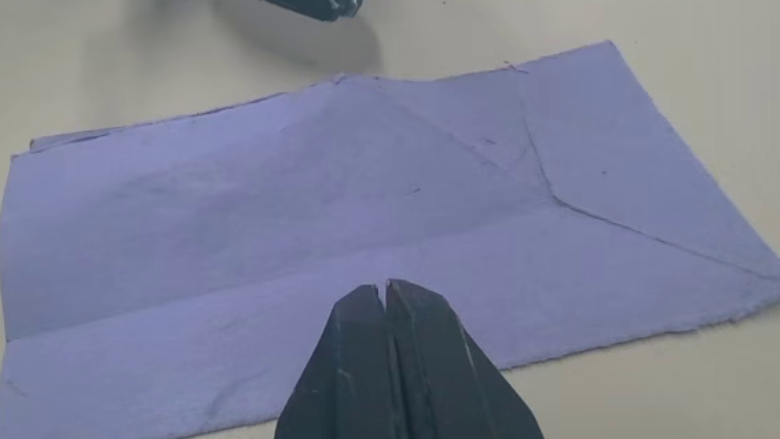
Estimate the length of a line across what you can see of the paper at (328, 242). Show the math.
Physical size: about 15.0 cm
Edge pixels: (4, 311), (700, 165)
Apparent size = sqrt((700 - 4)^2 + (311 - 165)^2) = 711 px
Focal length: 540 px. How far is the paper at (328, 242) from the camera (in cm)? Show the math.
Depth = focal length * physical size / apparent size = 540 * 15.0 / 711 = 11.4 cm
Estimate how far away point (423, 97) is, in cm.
13.1
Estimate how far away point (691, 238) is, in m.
0.104
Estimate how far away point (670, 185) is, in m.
0.111
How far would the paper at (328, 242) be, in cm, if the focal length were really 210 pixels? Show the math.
Depth = focal length * physical size / apparent size = 210 * 15.0 / 711 = 4.4 cm
